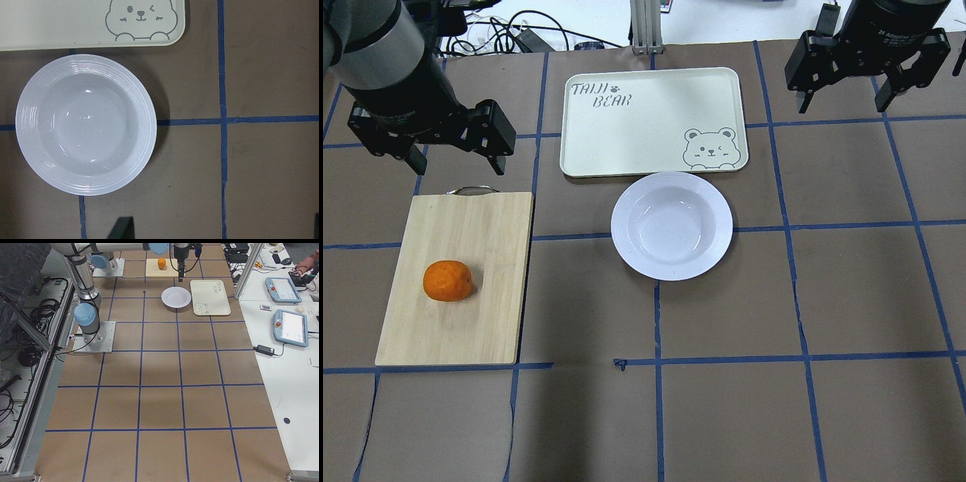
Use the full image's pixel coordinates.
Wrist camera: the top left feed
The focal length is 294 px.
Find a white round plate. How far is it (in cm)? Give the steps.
Location: (85, 132)
Edge pixels: (15, 125), (157, 125)
Apparent size = 157 − 15 = 142 px
Real size ≈ 22.2 cm
Depth = focal length × real size / apparent size = 294 × 22.2 / 142 = 46.0 cm
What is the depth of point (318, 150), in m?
0.489
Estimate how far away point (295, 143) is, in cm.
48.9
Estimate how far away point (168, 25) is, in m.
0.472
